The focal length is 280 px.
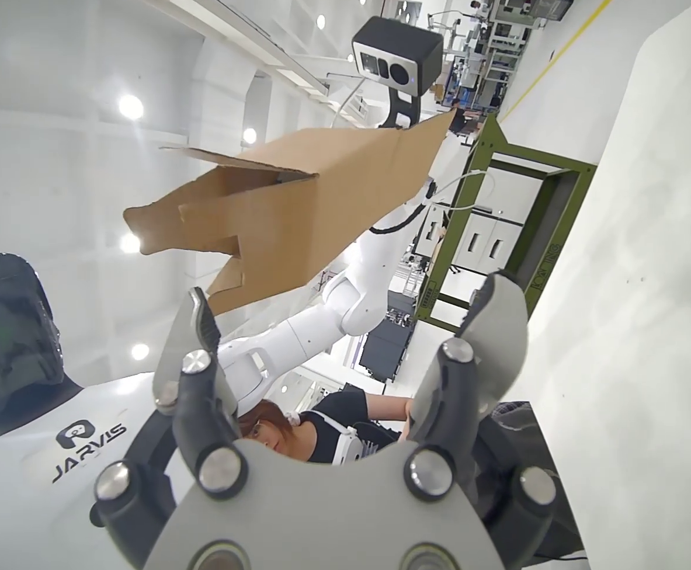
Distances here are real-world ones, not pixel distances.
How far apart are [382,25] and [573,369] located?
0.471 metres

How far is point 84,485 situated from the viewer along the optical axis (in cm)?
22.8

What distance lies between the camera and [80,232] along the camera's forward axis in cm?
306.1

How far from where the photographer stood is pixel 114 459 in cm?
25.3

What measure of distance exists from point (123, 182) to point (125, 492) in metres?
4.468

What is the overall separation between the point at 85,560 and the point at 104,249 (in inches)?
168.89

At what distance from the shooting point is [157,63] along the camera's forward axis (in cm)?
315.5

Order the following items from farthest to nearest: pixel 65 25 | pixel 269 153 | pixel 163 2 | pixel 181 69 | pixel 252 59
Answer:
pixel 252 59
pixel 181 69
pixel 163 2
pixel 65 25
pixel 269 153

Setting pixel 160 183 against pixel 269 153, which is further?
pixel 160 183

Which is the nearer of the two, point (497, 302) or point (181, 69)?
point (497, 302)

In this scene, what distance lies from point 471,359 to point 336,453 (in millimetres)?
822

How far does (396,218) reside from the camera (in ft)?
1.186

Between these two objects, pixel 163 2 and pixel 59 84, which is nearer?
pixel 59 84

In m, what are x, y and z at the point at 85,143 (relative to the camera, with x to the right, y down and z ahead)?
(-2.915, -1.583, 2.837)

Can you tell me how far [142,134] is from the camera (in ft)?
10.824

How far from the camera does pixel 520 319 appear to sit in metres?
0.092

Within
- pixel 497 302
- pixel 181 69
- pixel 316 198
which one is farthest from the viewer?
pixel 181 69

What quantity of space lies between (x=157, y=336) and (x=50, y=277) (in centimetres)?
170.9

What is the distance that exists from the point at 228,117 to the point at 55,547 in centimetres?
493.3

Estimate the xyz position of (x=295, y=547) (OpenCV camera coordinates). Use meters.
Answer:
(-0.009, 0.047, 0.048)

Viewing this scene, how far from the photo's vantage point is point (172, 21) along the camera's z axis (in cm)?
307.3

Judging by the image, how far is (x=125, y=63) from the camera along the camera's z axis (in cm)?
288.2

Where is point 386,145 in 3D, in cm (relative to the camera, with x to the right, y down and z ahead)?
(2.6, -9.2, 18.3)
